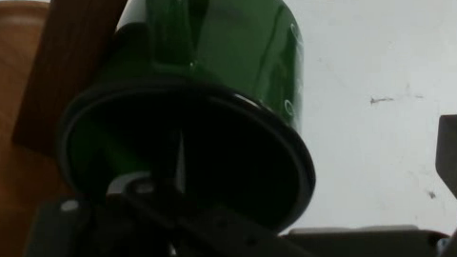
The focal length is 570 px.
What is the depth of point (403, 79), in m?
0.433
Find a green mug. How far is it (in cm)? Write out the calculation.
Location: (234, 69)
Opposite edges: (110, 46), (311, 159)
Span in the image = sqrt((311 - 110)^2 + (159 - 46)^2) = 231 px
Real span: about 7.7 cm
Distance = focal length * real span / span in the image = 570 * 7.7 / 231 = 19.0 cm
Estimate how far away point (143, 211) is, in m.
0.129
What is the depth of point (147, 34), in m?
0.187
